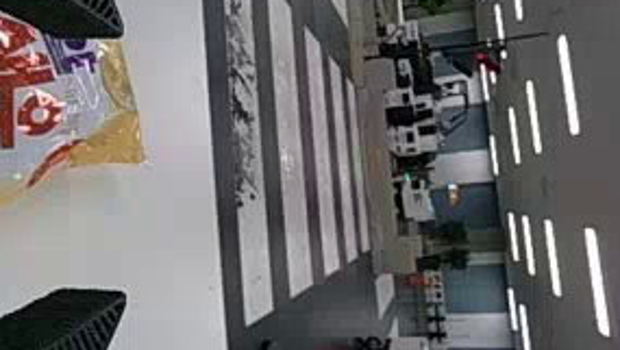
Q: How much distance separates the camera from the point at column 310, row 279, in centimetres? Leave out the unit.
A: 364.5
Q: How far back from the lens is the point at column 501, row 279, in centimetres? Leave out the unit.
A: 1247.3
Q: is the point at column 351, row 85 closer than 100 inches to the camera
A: no
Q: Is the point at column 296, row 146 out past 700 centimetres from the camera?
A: no
